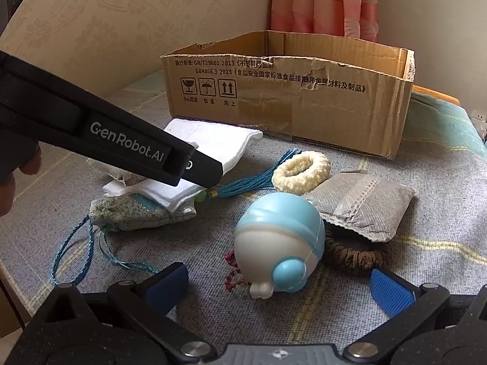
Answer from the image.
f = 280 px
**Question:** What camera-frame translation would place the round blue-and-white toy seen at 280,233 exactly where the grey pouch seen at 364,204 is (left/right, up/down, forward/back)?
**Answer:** 49 mm right, then 13 mm up, then 36 mm forward

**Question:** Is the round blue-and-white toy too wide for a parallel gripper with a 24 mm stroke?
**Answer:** yes

